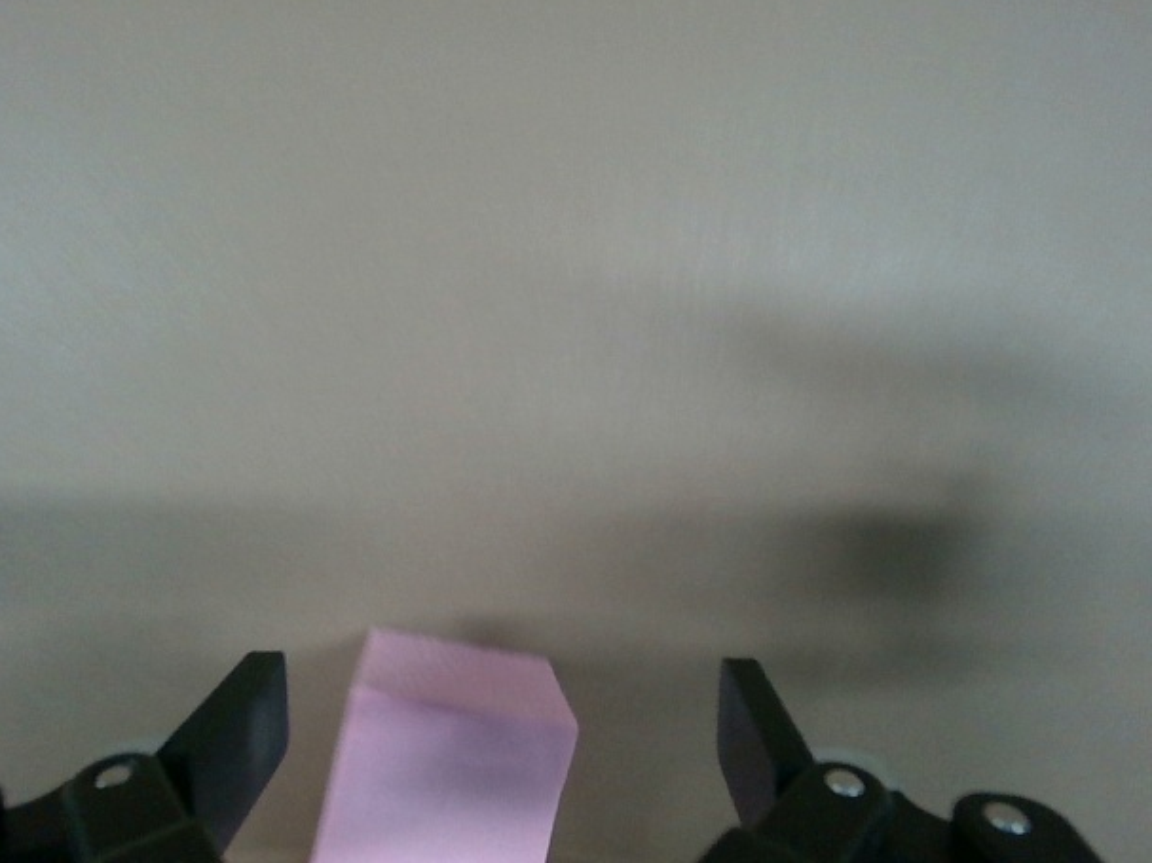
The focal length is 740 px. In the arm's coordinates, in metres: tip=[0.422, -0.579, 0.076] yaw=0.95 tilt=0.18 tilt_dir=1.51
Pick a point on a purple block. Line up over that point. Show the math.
Purple block: at (458, 738)
Where the gripper would land: (482, 602)
Offset right in the image ≈ -0.010 m
Offset up in the image ≈ -0.022 m
Image right, in the arm's axes = (cos(yaw), sin(yaw)) = (cos(0.95), sin(0.95)) = (0.582, 0.813)
Image up, in the arm's axes = (-sin(yaw), cos(yaw)) = (-0.813, 0.582)
Move = offset right × image right + offset up × image up = -0.010 × (0.582, 0.813) + (-0.022) × (-0.813, 0.582) = (0.012, -0.021) m
New position = tip + move = (0.422, -0.579) + (0.012, -0.021) = (0.434, -0.600) m
Length of the move = √(0.012² + (-0.021)²) = 0.024 m
Lined up already (within 0.02 m)? 0.024 ≥ 0.02, so no
